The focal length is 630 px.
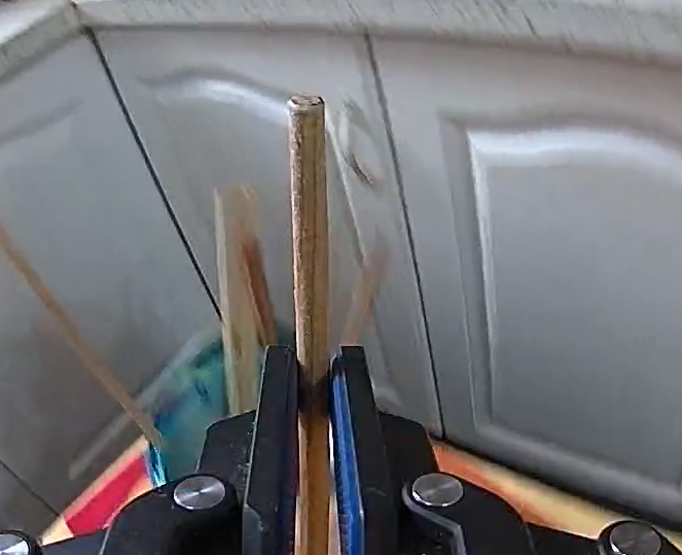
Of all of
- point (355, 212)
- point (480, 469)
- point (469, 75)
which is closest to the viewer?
point (480, 469)

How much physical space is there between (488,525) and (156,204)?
0.94 m

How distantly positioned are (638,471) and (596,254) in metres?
0.37

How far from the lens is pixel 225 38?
2.057 ft

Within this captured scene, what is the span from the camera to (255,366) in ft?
1.23

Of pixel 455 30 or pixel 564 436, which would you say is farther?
pixel 564 436

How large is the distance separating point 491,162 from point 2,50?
0.58m

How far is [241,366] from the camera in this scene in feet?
1.24

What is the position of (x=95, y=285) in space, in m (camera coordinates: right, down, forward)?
(-0.368, 0.018, 0.905)

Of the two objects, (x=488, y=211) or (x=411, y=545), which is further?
(x=488, y=211)

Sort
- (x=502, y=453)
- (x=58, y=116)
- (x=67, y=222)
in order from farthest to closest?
(x=502, y=453), (x=67, y=222), (x=58, y=116)

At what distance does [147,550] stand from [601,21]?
414 millimetres

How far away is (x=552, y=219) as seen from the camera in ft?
1.81

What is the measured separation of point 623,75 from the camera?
0.41 m

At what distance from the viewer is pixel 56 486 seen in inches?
36.98

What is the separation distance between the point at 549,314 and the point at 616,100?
26.6 cm

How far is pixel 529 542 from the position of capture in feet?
0.24

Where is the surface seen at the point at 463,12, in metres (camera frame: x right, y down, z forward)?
(0.092, -0.191, 0.431)

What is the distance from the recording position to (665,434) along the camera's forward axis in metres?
0.66

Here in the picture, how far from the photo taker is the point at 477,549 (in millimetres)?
72

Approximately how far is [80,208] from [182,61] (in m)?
0.28

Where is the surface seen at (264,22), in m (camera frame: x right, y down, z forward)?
(-0.069, -0.236, 0.552)

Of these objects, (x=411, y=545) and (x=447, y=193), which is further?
(x=447, y=193)
